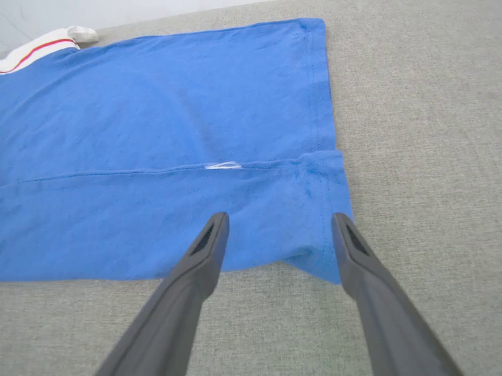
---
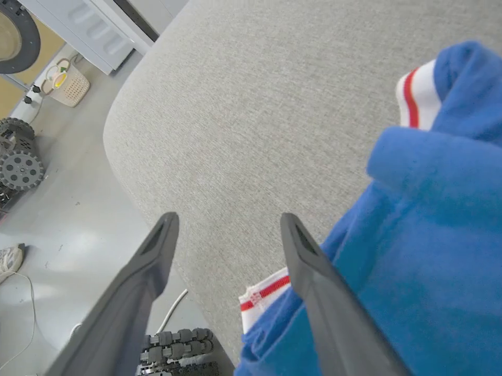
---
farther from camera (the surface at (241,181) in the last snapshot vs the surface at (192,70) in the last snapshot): The surface at (192,70) in the last snapshot
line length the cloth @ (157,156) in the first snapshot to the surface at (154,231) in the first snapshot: 3 inches
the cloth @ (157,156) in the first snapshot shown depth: 9 inches
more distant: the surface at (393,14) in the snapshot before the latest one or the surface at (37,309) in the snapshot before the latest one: The surface at (393,14) in the snapshot before the latest one
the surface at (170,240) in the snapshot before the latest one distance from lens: 7 inches
